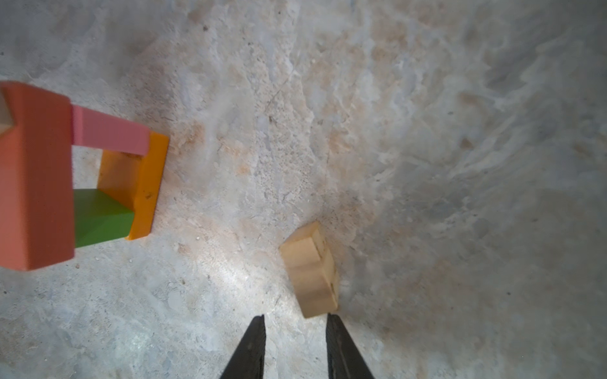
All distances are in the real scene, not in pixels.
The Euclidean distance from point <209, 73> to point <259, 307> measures one hundred twenty-four millimetres.
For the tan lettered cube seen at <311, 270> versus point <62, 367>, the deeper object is point <62, 367>.
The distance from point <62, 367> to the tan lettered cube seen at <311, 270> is two hundred twenty millimetres.
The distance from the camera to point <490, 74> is ninety-eight millimetres.
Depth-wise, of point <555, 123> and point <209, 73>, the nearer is point <555, 123>.
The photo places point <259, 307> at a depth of one hundred nineteen millimetres.
